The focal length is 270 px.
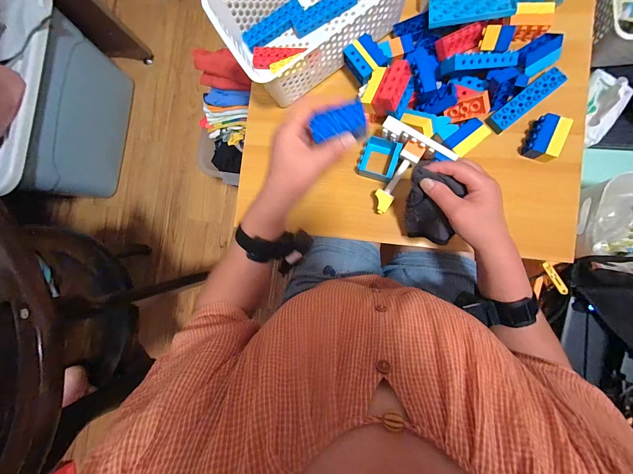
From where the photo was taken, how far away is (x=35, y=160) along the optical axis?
32.31 inches

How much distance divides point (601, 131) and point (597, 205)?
19.3 cm

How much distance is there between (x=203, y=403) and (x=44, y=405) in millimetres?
338

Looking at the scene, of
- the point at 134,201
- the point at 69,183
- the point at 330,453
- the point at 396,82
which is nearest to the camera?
the point at 330,453

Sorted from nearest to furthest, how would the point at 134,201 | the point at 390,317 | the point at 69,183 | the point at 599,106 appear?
the point at 390,317
the point at 599,106
the point at 69,183
the point at 134,201

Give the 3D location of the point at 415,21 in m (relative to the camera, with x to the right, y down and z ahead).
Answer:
(0.179, -0.387, 0.486)

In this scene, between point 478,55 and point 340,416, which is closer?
point 340,416

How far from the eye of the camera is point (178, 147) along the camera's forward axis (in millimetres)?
1121

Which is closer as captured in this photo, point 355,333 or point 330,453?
point 330,453

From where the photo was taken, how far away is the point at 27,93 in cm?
76.7

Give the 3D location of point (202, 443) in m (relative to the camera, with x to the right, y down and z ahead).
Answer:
(-0.081, 0.147, 0.192)

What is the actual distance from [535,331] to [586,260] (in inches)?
8.00

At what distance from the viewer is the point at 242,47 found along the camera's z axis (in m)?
0.542

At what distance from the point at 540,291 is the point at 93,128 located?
1.431 m

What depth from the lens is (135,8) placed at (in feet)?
4.000

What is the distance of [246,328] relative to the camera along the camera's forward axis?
1.050 feet

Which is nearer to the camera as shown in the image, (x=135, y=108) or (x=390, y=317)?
(x=390, y=317)

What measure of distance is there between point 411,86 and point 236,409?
511mm

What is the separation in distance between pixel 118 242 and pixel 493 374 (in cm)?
134.9

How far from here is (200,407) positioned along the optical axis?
0.214 meters

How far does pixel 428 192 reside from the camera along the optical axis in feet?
1.184

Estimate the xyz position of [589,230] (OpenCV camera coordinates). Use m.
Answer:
(0.508, -0.013, 0.504)

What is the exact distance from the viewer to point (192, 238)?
111.6cm
